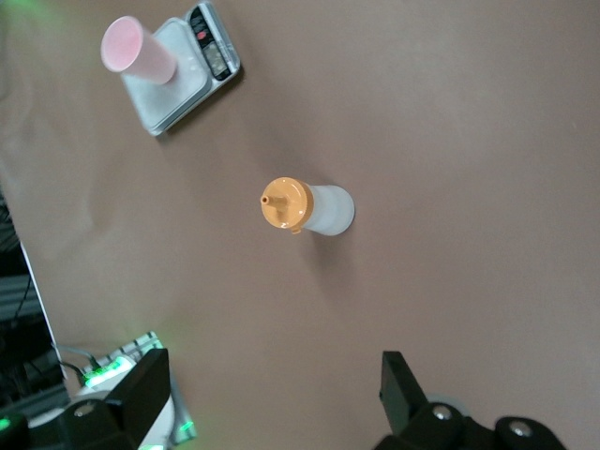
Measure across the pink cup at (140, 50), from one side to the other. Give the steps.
Actual size: about 7.2 cm
Opposite edges: (120, 72), (154, 37)
Size in the image = sqrt((154 - 120)^2 + (72 - 37)^2) = 49 px
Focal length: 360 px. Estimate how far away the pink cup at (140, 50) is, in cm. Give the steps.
Distance = focal length * actual size / size in the image = 360 * 7.2 / 49 = 52.9 cm
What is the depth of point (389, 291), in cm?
48.8
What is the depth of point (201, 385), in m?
0.608
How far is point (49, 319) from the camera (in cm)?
75.6
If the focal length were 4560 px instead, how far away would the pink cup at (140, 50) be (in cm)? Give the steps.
Distance = focal length * actual size / size in the image = 4560 * 7.2 / 49 = 670.0 cm
